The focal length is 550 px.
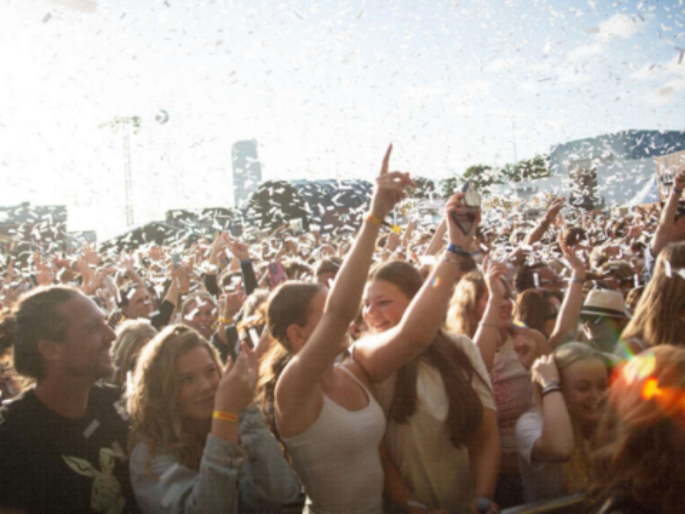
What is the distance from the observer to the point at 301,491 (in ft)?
8.44

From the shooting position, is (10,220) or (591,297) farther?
(10,220)

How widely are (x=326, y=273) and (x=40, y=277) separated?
14.1 ft

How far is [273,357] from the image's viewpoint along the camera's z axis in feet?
8.47

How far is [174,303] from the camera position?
6.15 m

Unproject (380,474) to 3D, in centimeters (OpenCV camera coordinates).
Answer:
(16, 91, 233)

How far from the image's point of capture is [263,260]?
1040 cm

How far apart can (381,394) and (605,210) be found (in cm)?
2542

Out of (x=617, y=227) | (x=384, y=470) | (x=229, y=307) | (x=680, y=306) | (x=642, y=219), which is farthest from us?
(x=642, y=219)

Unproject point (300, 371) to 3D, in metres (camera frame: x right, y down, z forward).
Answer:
(-0.15, 0.42, 2.00)

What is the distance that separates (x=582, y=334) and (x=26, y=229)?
33.3 m

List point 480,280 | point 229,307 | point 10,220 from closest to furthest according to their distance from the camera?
point 480,280 → point 229,307 → point 10,220

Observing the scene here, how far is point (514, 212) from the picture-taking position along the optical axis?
16.6 metres

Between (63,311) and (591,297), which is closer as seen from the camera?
(63,311)

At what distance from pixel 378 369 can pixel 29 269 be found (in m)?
12.1

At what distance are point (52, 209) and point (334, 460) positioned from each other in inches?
1866

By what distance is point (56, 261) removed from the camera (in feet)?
31.5

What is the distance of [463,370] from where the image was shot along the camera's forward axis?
264cm

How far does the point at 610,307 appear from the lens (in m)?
4.00

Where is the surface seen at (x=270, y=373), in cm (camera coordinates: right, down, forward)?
(-33, 54, 255)

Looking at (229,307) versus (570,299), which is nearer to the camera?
(570,299)

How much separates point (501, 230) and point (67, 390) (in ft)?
36.7

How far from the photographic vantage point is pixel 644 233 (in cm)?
1048
